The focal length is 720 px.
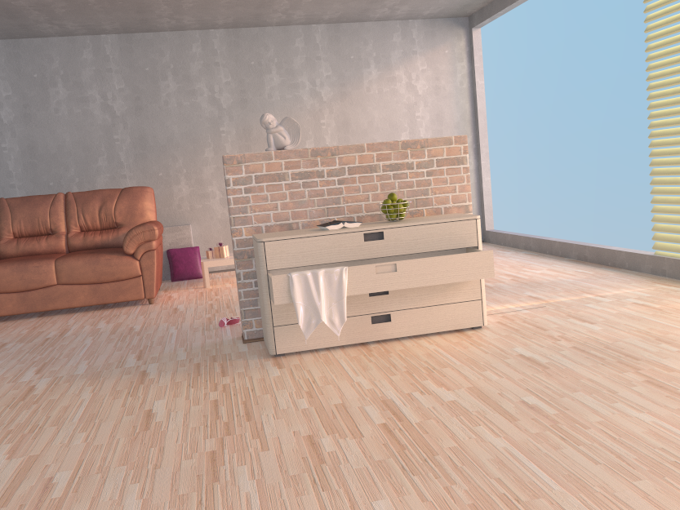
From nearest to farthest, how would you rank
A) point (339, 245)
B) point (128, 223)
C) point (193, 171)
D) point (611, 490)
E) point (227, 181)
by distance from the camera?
point (611, 490) < point (339, 245) < point (227, 181) < point (128, 223) < point (193, 171)

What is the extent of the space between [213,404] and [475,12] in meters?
6.01

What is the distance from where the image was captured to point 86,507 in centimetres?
211

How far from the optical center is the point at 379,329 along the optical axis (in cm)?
376

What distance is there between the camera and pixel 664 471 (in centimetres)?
195

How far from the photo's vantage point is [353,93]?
7.76 m

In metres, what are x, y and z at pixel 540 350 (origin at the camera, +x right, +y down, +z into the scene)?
(0.93, 0.44, 3.33)

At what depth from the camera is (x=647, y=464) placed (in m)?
2.01

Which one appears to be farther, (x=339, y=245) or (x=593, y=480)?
(x=339, y=245)

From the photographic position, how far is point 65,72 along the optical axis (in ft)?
23.7

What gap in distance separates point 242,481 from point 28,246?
4718 millimetres

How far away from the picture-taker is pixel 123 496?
2.16m

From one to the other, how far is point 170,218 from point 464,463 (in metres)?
5.87

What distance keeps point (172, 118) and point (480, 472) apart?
241 inches

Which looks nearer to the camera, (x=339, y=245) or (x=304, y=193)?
(x=339, y=245)

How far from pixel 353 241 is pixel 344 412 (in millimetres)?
1177

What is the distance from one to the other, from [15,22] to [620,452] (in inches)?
248

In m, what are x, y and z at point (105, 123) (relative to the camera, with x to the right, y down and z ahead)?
(-2.33, -1.31, 7.34)

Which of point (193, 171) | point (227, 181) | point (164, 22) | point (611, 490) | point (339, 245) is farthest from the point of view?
point (193, 171)

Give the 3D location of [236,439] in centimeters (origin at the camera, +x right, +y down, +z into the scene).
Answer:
(-37, 65, 255)

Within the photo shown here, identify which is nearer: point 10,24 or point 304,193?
point 304,193

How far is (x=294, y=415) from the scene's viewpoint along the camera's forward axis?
2.75 m

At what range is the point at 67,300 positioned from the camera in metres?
5.75
